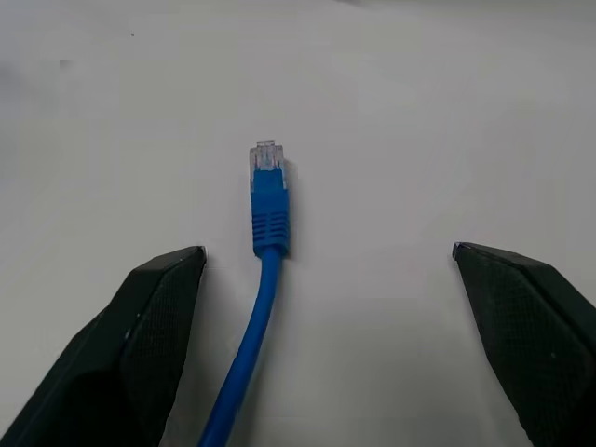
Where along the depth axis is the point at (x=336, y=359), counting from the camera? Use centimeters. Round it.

Its depth is about 9 centimeters.

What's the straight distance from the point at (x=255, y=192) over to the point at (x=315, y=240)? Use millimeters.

~23 millimeters

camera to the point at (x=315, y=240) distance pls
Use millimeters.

It's about 112 millimeters away.

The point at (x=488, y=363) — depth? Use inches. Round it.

Looks like 4 inches.

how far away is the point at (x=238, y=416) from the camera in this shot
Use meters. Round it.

The depth is 0.08 meters.

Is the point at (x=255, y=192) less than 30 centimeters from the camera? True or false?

true

